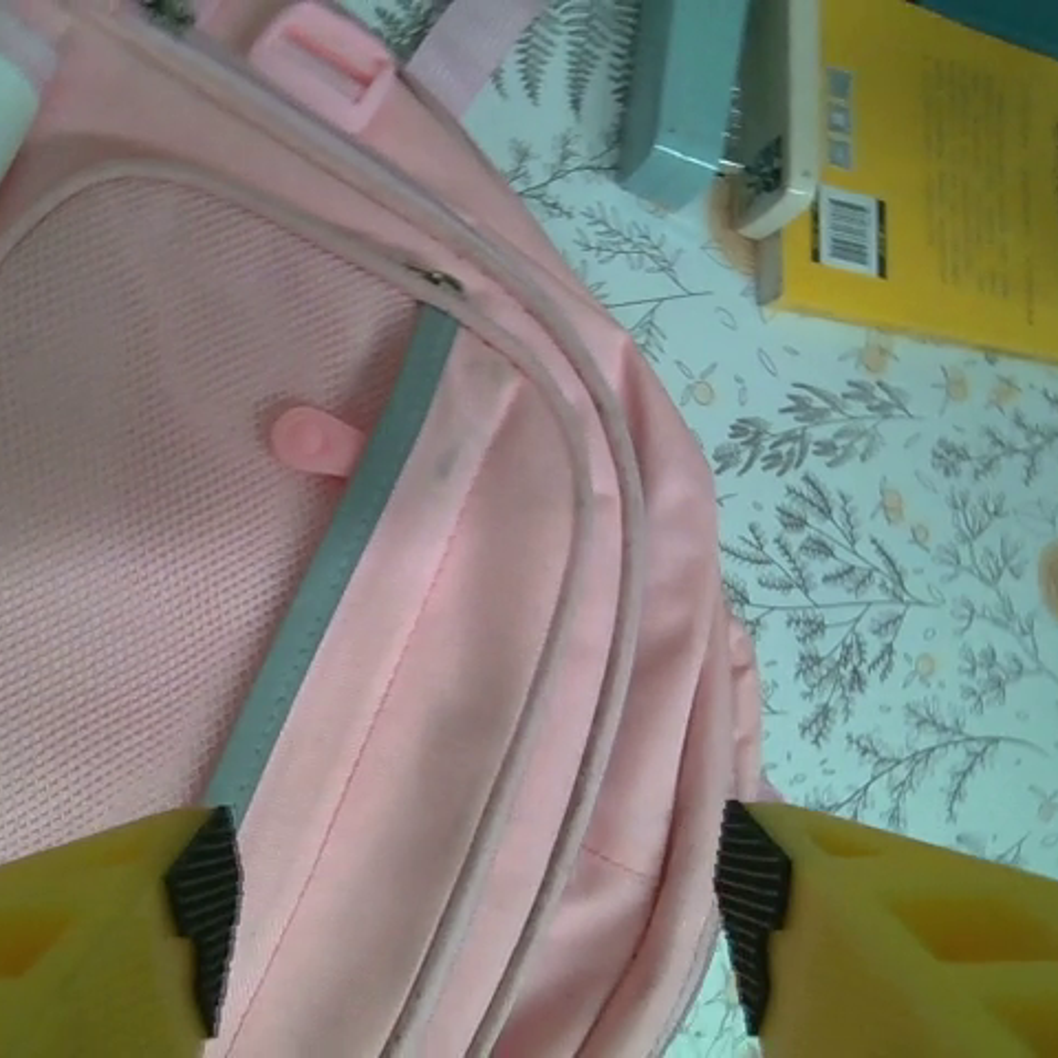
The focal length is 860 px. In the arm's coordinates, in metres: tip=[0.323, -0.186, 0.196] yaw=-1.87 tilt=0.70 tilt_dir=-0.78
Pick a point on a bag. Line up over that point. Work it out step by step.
Bag: at (263, 490)
Where the gripper would land: (311, 756)
Offset right in the picture ≈ -0.011 m
Offset up in the picture ≈ 0.059 m
Picture right, in the arm's axes = (cos(yaw), sin(yaw)) = (cos(-1.87), sin(-1.87)) = (-0.295, -0.956)
Picture up, in the arm's axes = (-sin(yaw), cos(yaw)) = (0.956, -0.295)
Move = offset right * picture right + offset up * picture up = -0.011 * (-0.295, -0.956) + 0.059 * (0.956, -0.295) = (0.060, -0.007) m
Goal = tip + move = (0.323, -0.186) + (0.060, -0.007) = (0.383, -0.193) m
Distance to move = sqrt(0.060^2 + (-0.007)^2) = 0.060 m
Lined up to begin with (within 0.02 m)? 0.060 >= 0.02, so no
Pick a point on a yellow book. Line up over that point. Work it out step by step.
Yellow book: at (968, 221)
Where the gripper would land: (311, 756)
Offset right in the picture ≈ 0.292 m
Offset up in the picture ≈ 0.205 m
Picture right, in the arm's axes = (cos(yaw), sin(yaw)) = (cos(-1.87), sin(-1.87)) = (-0.295, -0.956)
Picture up, in the arm's axes = (-sin(yaw), cos(yaw)) = (0.956, -0.295)
Move = offset right * picture right + offset up * picture up = 0.292 * (-0.295, -0.956) + 0.205 * (0.956, -0.295) = (0.110, -0.340) m
Goal = tip + move = (0.323, -0.186) + (0.110, -0.340) = (0.433, -0.526) m
Distance to move = sqrt(0.110^2 + (-0.340)^2) = 0.357 m
Lined up to begin with (within 0.02 m)? 0.357 >= 0.02, so no
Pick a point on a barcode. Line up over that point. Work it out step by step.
Barcode: at (845, 210)
Where the gripper would land: (311, 756)
Offset right in the picture ≈ 0.223 m
Offset up in the picture ≈ 0.199 m
Picture right, in the arm's axes = (cos(yaw), sin(yaw)) = (cos(-1.87), sin(-1.87)) = (-0.295, -0.956)
Picture up, in the arm's axes = (-sin(yaw), cos(yaw)) = (0.956, -0.295)
Move = offset right * picture right + offset up * picture up = 0.223 * (-0.295, -0.956) + 0.199 * (0.956, -0.295) = (0.124, -0.272) m
Goal = tip + move = (0.323, -0.186) + (0.124, -0.272) = (0.447, -0.458) m
Distance to move = sqrt(0.124^2 + (-0.272)^2) = 0.299 m
Lined up to begin with (within 0.02 m)? 0.299 >= 0.02, so no
